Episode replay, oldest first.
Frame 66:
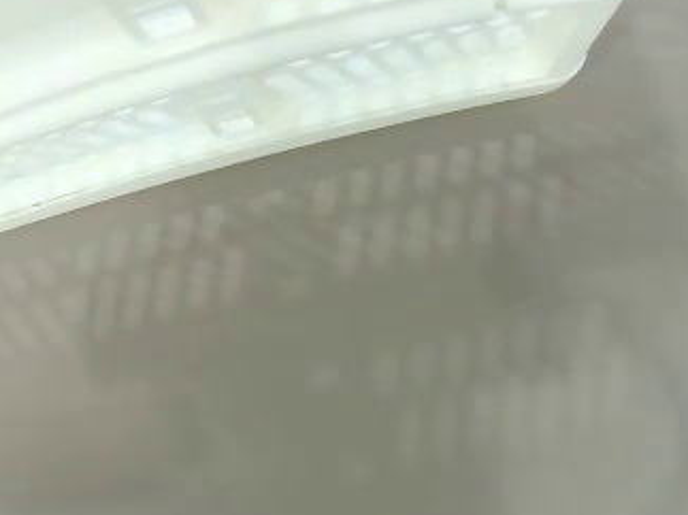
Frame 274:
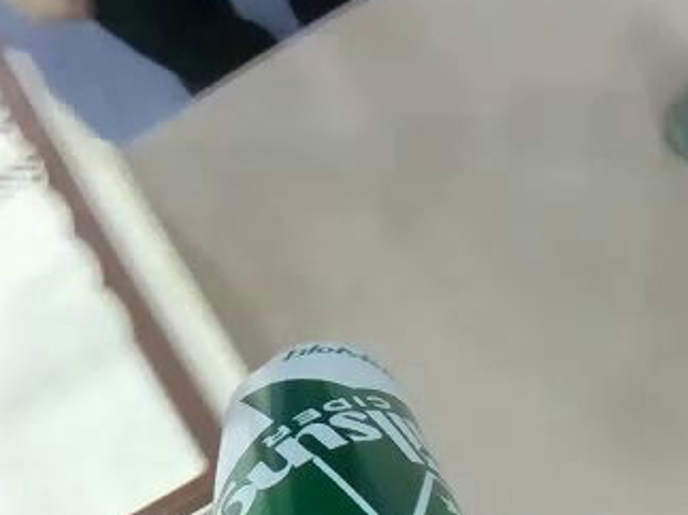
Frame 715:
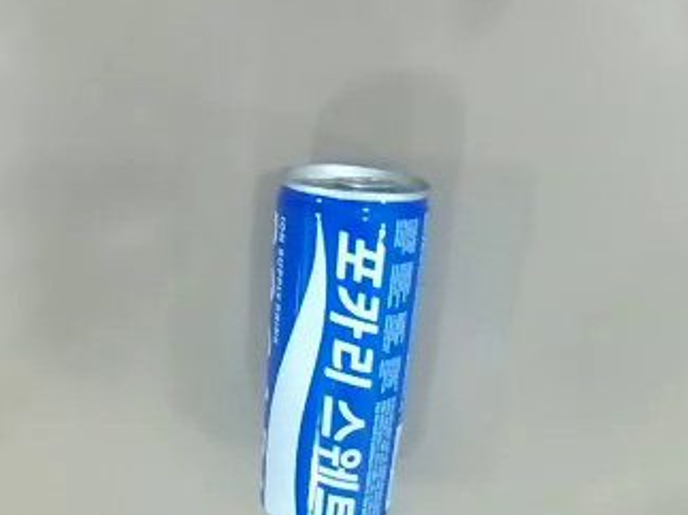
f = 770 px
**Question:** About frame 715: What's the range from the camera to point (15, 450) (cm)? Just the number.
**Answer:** 34.0

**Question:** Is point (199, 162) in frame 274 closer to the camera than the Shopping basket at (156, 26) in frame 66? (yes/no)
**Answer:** no

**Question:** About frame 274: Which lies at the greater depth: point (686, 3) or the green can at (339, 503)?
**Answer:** point (686, 3)

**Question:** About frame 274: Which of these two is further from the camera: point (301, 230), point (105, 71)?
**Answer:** point (105, 71)

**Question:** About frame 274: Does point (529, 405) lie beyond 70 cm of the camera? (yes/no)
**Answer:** no

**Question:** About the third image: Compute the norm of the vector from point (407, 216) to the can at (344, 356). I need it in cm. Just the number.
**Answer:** 5.0

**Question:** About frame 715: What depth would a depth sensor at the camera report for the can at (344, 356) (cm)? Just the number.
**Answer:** 25.2

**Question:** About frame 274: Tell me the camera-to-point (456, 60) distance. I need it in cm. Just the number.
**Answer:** 53.6

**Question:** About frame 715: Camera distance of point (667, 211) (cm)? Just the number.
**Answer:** 27.8

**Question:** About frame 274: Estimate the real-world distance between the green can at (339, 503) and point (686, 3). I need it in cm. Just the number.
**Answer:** 55.8

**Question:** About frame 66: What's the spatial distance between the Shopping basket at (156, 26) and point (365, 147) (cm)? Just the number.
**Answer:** 11.3

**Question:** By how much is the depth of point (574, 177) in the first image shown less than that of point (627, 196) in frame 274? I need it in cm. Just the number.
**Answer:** 26.7

